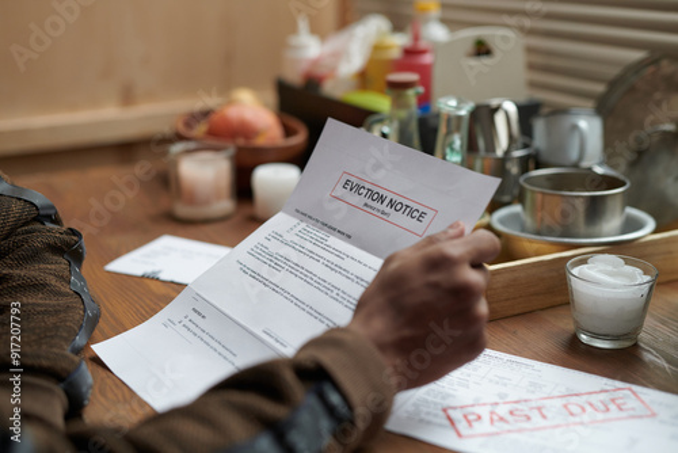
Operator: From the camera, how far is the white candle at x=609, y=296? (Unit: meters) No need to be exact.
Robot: It's 0.84 m away.
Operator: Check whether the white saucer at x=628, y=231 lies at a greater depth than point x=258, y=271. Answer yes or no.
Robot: yes
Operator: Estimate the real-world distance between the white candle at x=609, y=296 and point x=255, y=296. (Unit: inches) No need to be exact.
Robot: I get 11 in.
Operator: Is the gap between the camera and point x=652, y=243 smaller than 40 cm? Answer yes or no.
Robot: no
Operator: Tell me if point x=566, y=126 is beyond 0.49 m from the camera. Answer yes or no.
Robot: yes
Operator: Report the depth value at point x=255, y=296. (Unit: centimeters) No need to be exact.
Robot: Point x=255, y=296 sits about 84 cm away.
